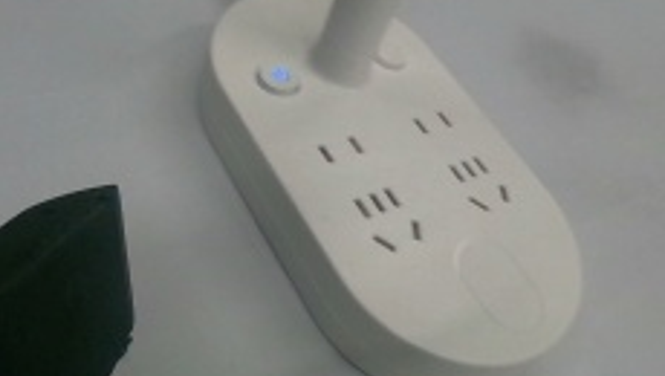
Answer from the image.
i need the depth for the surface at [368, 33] ~8.7in
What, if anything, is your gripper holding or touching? Nothing that can be seen
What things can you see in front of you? I can see a white rounded base with socket slots, a blue-lit button and a pole, plus a dark pointed shape at the left edge, on a pale surface.
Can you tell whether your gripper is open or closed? No, too little of the gripper is in view to tell whether it is open or closed.
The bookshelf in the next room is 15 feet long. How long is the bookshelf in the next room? 15 feet
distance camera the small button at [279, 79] ~9.0in
